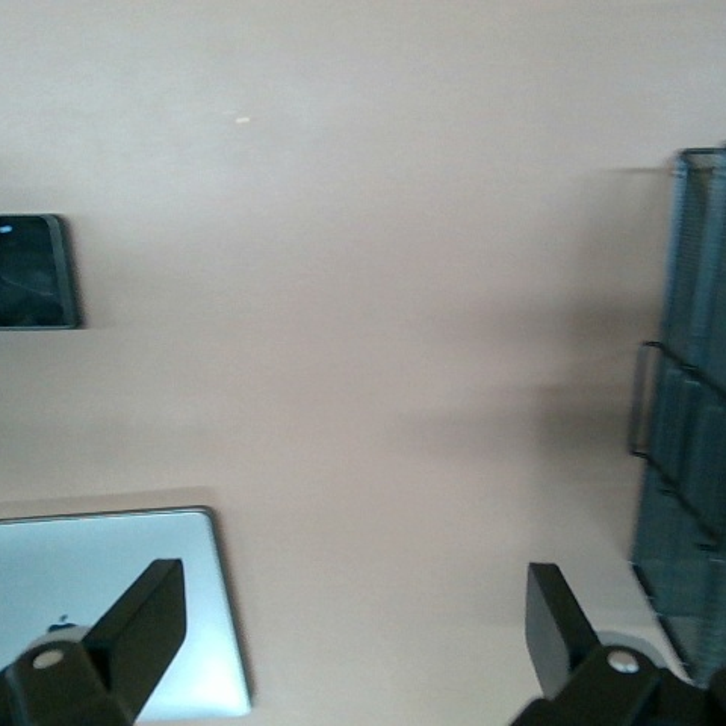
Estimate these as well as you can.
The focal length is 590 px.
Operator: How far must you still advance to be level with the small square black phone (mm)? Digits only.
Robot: 279
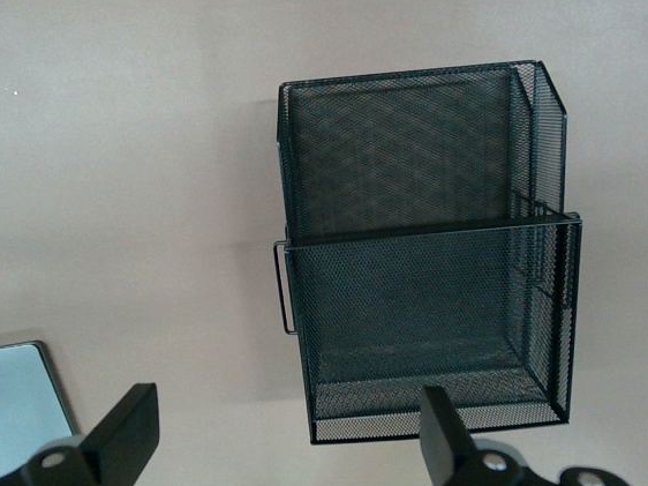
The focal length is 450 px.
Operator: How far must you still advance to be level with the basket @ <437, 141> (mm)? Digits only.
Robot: 345
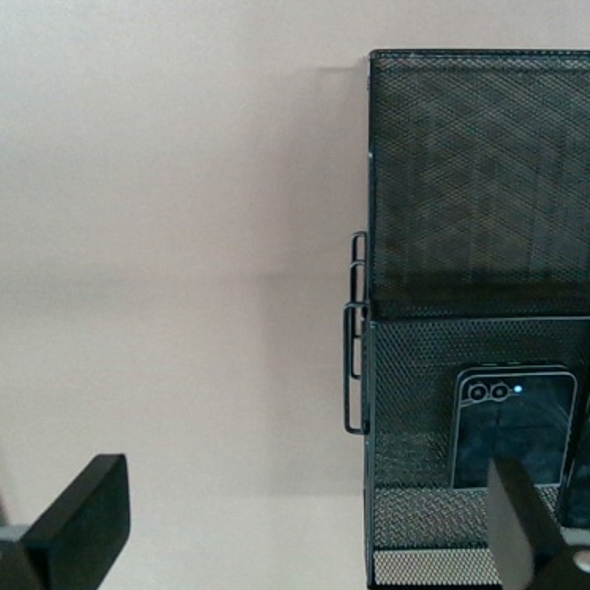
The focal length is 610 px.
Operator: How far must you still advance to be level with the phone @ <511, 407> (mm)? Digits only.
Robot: 195
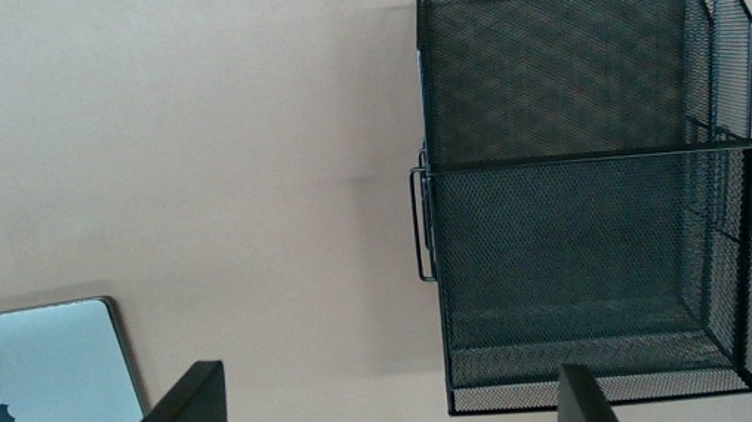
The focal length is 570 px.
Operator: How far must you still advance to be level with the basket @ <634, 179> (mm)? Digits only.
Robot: 393
